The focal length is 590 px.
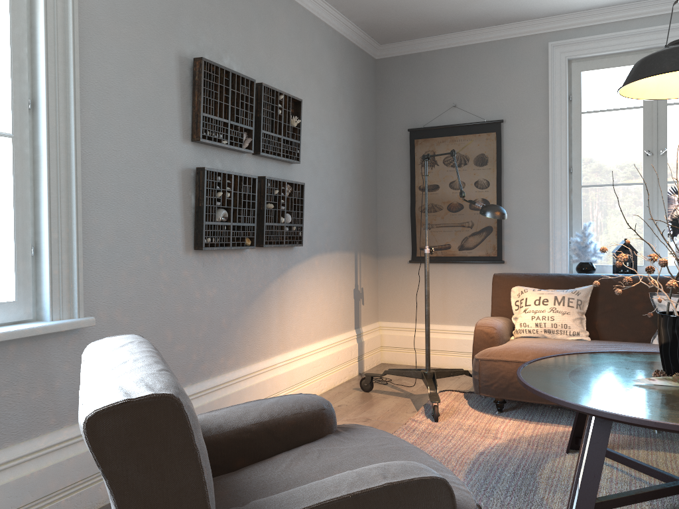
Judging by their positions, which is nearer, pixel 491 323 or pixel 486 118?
pixel 491 323

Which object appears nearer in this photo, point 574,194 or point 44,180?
point 44,180

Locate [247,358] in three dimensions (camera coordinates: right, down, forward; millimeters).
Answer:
(-527, 617, 3375)

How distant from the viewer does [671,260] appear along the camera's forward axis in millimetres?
4222

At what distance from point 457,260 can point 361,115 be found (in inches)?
56.3

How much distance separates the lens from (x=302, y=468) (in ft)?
5.48

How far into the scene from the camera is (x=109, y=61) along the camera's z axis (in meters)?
2.47

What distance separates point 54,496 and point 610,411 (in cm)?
201

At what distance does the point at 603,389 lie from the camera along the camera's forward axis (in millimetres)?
2240

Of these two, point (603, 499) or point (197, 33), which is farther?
point (197, 33)

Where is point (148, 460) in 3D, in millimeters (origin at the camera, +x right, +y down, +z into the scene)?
(-341, 375, 1050)

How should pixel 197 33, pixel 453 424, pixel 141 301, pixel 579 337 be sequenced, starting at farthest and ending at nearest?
pixel 579 337
pixel 453 424
pixel 197 33
pixel 141 301

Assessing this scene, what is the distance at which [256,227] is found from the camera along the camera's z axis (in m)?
3.44

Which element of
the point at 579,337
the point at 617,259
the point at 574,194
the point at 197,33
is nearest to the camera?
the point at 617,259

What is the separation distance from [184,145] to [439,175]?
2.54 m

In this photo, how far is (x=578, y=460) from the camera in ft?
7.09

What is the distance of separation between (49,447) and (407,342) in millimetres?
3281

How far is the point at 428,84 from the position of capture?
194 inches

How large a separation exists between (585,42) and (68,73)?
145 inches

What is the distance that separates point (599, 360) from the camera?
2.78 metres

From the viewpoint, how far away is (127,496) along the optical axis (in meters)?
1.04

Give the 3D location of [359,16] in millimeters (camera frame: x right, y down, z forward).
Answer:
(151, -1746, 4377)

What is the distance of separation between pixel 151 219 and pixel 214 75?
2.74 ft
